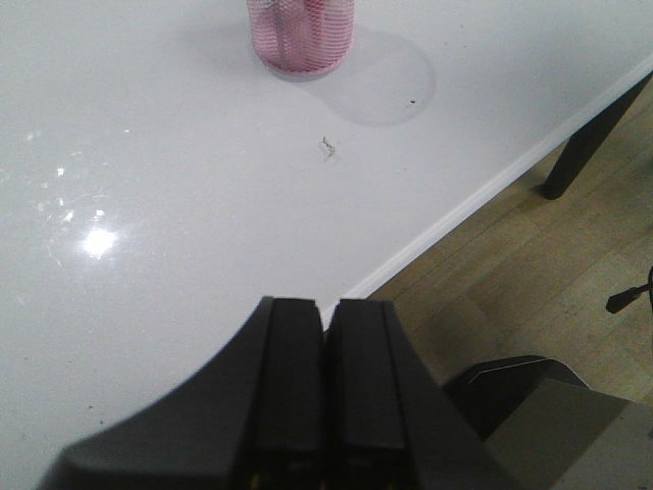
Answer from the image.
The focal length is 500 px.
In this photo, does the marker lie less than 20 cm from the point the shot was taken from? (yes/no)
Not found.
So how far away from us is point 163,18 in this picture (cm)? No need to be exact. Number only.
41
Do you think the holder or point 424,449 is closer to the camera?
point 424,449
